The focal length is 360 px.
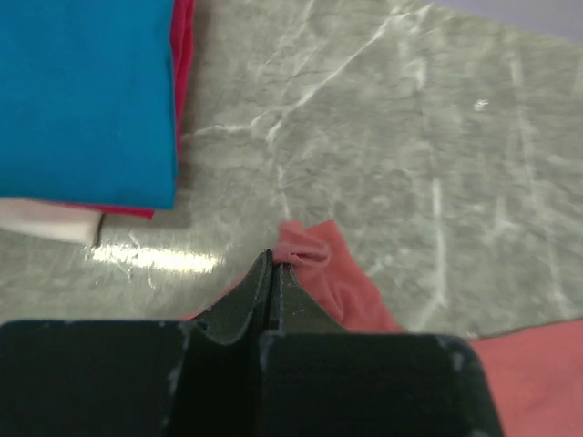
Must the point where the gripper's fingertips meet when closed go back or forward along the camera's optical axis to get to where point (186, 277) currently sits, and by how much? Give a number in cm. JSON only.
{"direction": "forward", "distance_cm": 9.6}

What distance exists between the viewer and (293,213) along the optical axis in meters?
0.27

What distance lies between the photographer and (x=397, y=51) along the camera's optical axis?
308 millimetres

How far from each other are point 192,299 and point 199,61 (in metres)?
0.18

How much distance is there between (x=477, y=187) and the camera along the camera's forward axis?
302 millimetres

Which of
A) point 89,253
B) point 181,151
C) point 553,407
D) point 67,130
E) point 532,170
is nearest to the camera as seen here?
point 67,130

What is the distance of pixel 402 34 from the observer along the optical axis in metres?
0.31

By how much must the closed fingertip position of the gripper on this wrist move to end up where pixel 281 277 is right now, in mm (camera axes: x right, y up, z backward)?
(3, 0, 35)

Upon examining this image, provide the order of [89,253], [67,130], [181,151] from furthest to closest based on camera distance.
1. [181,151]
2. [89,253]
3. [67,130]

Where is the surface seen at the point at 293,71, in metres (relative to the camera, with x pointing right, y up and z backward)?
(0.003, 0.120, -0.286)

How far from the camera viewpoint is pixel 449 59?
31.8cm

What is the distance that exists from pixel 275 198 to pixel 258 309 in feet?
0.60

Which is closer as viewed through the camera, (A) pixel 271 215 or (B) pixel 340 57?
(A) pixel 271 215

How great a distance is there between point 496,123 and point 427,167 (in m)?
0.09

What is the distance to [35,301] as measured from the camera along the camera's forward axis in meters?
0.23

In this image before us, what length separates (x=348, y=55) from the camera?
298mm

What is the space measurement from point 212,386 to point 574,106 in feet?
1.39

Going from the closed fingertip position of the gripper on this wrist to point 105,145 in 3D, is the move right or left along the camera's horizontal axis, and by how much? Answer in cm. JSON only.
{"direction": "left", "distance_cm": 8.0}

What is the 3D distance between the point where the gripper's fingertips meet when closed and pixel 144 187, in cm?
8.0

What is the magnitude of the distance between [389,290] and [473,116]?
0.17m

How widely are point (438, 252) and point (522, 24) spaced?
244 millimetres

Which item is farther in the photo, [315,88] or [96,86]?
[315,88]

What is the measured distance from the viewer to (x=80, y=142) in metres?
0.16

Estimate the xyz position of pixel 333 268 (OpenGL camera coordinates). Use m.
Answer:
(0.032, -0.035, -0.264)

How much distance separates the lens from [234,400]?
0.193 feet

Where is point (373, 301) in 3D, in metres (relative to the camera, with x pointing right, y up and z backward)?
(0.062, -0.060, -0.265)

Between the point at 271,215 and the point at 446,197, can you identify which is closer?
the point at 271,215
